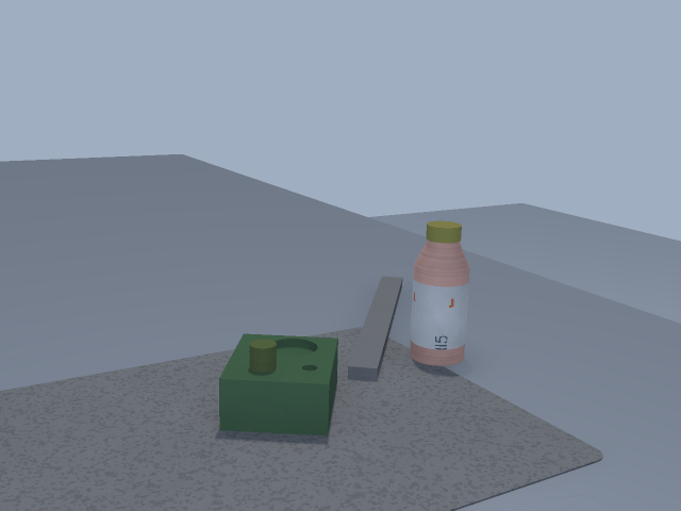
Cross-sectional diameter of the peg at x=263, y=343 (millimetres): 19
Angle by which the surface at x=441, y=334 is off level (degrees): 90
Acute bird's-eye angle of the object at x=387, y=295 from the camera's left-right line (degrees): 82
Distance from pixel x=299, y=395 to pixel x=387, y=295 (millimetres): 319
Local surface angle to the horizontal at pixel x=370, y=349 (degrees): 0
